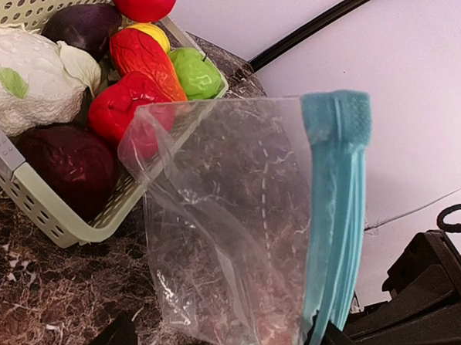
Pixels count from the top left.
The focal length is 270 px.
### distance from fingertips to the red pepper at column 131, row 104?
17.2 centimetres

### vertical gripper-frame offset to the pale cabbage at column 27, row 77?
9.8 centimetres up

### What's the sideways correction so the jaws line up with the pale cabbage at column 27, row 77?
12.3 centimetres left

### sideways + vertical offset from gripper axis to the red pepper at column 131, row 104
6.8 centimetres left, 6.6 centimetres up

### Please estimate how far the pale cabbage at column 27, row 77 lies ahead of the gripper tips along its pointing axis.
8.5 centimetres

